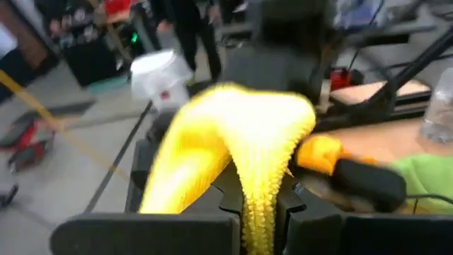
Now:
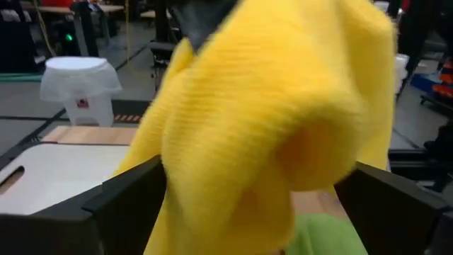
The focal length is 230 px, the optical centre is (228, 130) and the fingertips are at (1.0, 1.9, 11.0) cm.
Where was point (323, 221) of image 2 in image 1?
[426, 159]
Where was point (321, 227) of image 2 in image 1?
[425, 163]
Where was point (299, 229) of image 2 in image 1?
[404, 166]
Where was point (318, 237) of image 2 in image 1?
[424, 171]
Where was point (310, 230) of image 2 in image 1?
[415, 166]
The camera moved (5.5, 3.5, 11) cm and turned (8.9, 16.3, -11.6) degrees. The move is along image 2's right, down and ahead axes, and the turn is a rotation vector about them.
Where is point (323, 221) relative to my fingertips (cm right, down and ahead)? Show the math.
In image 1: (426, 159)
Lens distortion: small
Corrected for the turn = (426, 159) rotated by (-8.9, -16.3, 11.6) degrees = (327, 217)
Shift in x = 327 - 323 = 4 px, too small to triangulate
Depth by eye ≈ 30.4 cm
Right of the camera ≈ 12.7 cm
Down from the camera ≈ 12.2 cm
Offset = (right, down, depth) - fingertips = (12.7, 12.2, 30.4) - (1.0, 1.9, 11.0) = (11.7, 10.3, 19.4) cm
Is that point where the fingertips would close? no
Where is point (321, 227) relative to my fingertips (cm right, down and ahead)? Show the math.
In image 1: (425, 163)
Lens distortion: small
Corrected for the turn = (425, 163) rotated by (-8.9, -16.3, 11.6) degrees = (326, 220)
Shift in y = 220 - 227 = -7 px, too small to triangulate
Depth by eye ≈ 29.9 cm
Right of the camera = (x - centre x) · depth / focal length = (321 - 228) · 29.9 / 230 = 12.1 cm
Down from the camera = (y - centre y) · depth / focal length = (227 - 130) · 29.9 / 230 = 12.6 cm
Offset = (right, down, depth) - fingertips = (12.1, 12.6, 29.9) - (1.0, 1.9, 11.0) = (11.1, 10.7, 18.9) cm
Is that point where the fingertips would close? no
